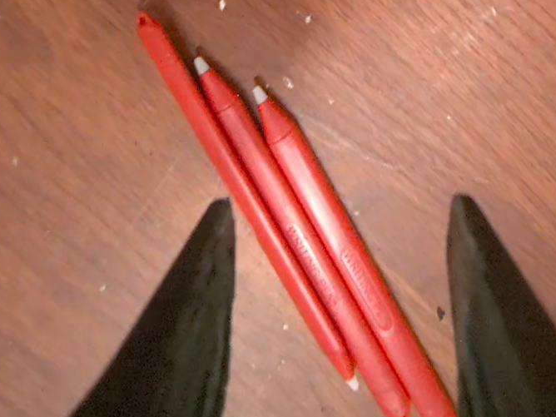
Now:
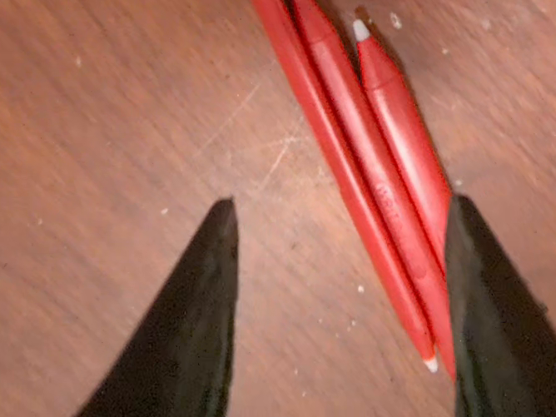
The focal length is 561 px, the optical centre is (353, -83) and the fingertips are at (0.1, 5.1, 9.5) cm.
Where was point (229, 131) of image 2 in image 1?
[156, 202]
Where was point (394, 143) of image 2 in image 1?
[299, 188]
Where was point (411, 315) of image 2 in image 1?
[330, 341]
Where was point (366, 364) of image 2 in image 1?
[299, 399]
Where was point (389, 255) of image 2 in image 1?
[305, 289]
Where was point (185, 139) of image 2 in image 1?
[117, 216]
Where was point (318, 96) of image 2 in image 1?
[230, 157]
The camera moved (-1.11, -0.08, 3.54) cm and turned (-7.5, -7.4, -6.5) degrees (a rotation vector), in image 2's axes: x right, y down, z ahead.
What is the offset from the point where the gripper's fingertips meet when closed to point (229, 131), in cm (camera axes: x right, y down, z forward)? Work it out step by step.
Same point in image 1: (156, 202)
Lens distortion: small, but non-square pixels can throw off triangulation
Depth by eye ≈ 13.2 cm
Right of the camera ≈ -2.9 cm
Down from the camera ≈ 4.7 cm
From the fingertips = (right, down, depth) - fingertips = (-2.9, 4.7, 13.2) - (0.1, 5.1, 9.5) = (-3.0, -0.4, 3.7) cm
Between the fingers? no
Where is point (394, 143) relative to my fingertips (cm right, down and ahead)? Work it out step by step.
Same point in image 1: (299, 188)
Lens distortion: small
Without the rotation = (299, 188) rotated by (7.5, 7.4, 6.5) degrees = (348, 98)
Disparity in x = 348 - 394 = -46 px
Pixels from centre = 348 - 353 = -5 px
Depth = (focal length × move right - pixels from centre × move ahead) / disparity = (561 × (-1.11) - (-5) × 3.54) / (-46) = (-622.71 - (-17.7)) / (-46) = -605.01 / (-46) = 13.2 cm
Right of the camera ≈ 1.0 cm
Down from the camera ≈ 5.0 cm
From the fingertips = (right, down, depth) - fingertips = (1.0, 5.0, 13.2) - (0.1, 5.1, 9.5) = (0.9, -0.1, 3.7) cm
Between the fingers? no
